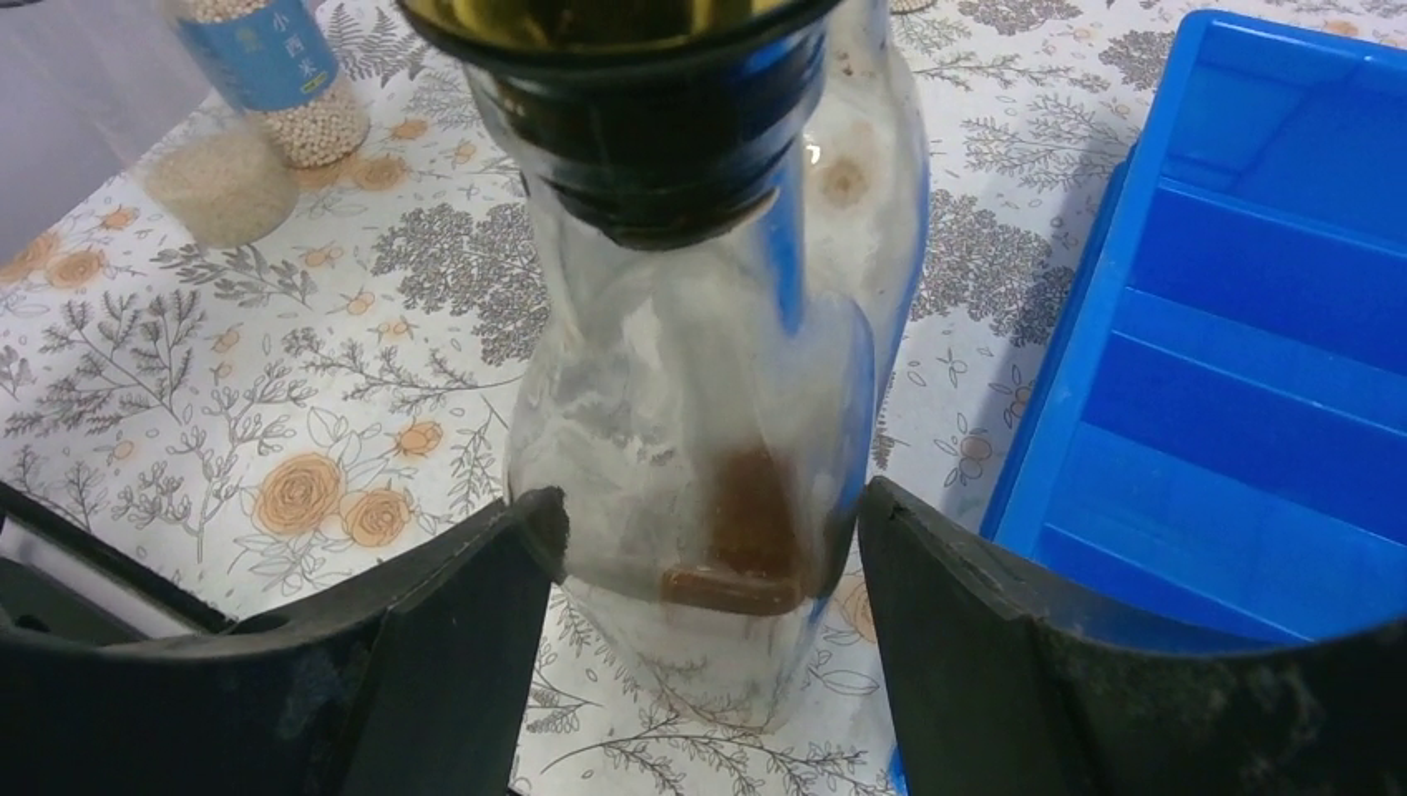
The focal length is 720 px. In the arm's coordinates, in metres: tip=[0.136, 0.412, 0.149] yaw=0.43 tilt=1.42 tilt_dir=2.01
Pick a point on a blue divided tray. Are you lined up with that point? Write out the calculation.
Blue divided tray: pixel (1203, 481)
Where the gripper would land if it went straight down: (706, 494)
Gap right in the image ≈ 0.188 m
Gap up in the image ≈ 0.060 m
Image right, in the arm's axes = (cos(yaw), sin(yaw)) = (cos(0.43), sin(0.43)) = (0.909, 0.417)
Image up, in the arm's axes = (-sin(yaw), cos(yaw)) = (-0.417, 0.909)
Move = gap right · image right + gap up · image up = 0.188 · (0.909, 0.417) + 0.060 · (-0.417, 0.909) = (0.146, 0.133) m
Target = tip + move = (0.136, 0.412) + (0.146, 0.133) = (0.282, 0.545) m
Distance to move = √(0.146² + 0.133²) = 0.197 m
Lined up (within 0.02 m)? 0.197 ≥ 0.02, so no
